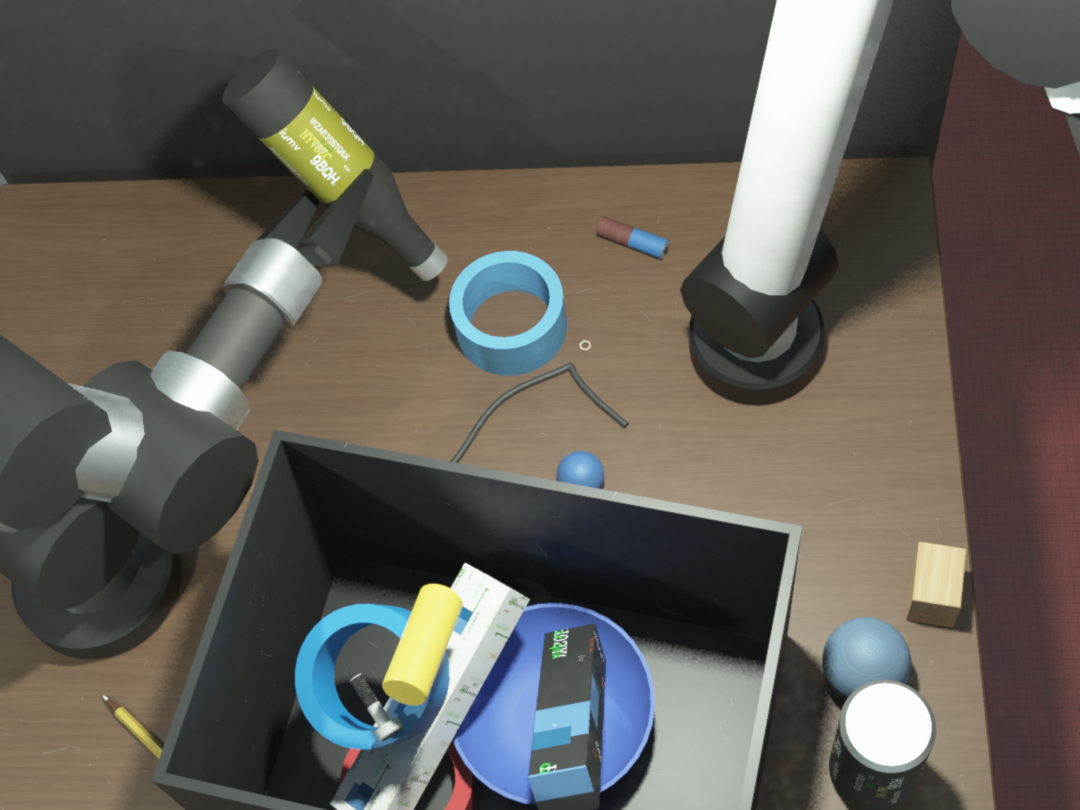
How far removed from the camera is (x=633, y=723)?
1.23 meters

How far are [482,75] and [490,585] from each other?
1.604ft

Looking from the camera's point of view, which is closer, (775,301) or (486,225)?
(775,301)

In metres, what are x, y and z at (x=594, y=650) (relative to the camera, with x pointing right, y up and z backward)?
(0.041, -0.186, -1.218)

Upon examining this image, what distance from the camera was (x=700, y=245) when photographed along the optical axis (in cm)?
145.5

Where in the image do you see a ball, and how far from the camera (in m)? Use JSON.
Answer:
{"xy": [865, 655], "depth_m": 1.198}

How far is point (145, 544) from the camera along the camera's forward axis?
52.31 inches

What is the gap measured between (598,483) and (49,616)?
46.0 centimetres

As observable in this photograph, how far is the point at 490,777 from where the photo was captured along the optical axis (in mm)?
1211

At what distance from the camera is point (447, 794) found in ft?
4.08

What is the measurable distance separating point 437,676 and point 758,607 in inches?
9.96

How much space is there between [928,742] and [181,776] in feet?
1.67

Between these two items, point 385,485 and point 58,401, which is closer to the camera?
point 58,401

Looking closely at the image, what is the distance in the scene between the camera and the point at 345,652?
1.30 meters

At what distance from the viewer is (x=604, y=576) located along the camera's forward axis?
124.0 centimetres

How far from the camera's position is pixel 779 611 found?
3.473ft

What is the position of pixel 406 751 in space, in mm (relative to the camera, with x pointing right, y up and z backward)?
(-98, -253, -1176)

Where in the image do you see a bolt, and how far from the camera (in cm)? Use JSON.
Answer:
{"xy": [376, 710], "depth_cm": 112.1}

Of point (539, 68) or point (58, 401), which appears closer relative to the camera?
point (58, 401)
